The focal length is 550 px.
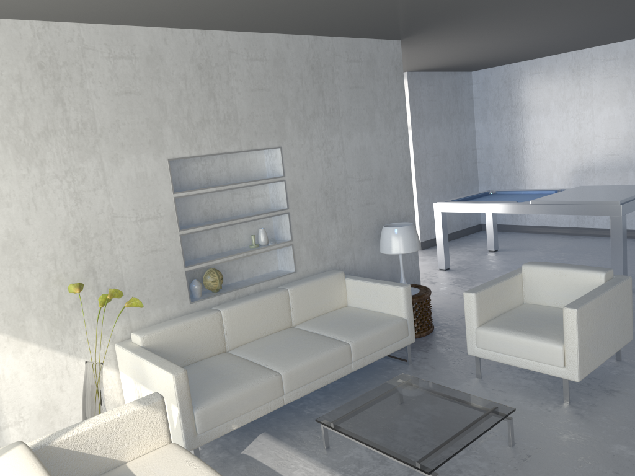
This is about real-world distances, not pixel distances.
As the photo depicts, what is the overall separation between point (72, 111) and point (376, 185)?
2.59 meters

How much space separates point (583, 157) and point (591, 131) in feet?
1.18

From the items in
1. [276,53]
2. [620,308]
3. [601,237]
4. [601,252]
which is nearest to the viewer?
[620,308]

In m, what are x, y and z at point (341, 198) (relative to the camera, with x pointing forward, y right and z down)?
(4.62, 0.21, -0.34)

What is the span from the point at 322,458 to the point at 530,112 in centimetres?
653

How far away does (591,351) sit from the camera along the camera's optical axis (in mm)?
3231

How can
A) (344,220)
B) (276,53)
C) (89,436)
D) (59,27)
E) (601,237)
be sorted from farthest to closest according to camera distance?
(601,237) > (344,220) > (276,53) > (59,27) > (89,436)

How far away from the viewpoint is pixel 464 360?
13.1ft

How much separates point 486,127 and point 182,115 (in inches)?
238

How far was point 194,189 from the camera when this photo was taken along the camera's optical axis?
3.72 metres

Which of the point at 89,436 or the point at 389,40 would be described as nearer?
the point at 89,436

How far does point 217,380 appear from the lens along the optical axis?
10.4ft

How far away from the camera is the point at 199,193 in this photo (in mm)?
3743

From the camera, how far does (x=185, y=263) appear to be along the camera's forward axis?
388 cm

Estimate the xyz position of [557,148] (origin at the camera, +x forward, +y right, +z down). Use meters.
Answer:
(7.72, 3.37, -1.26)

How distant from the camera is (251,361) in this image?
3.45m

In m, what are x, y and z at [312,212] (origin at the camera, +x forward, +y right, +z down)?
(4.42, -0.04, -0.20)

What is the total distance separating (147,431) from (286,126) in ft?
8.15

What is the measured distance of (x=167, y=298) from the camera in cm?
364

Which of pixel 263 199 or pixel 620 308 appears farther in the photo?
pixel 263 199

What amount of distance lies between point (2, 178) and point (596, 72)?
7.00m

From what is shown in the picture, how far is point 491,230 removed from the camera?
23.8 ft
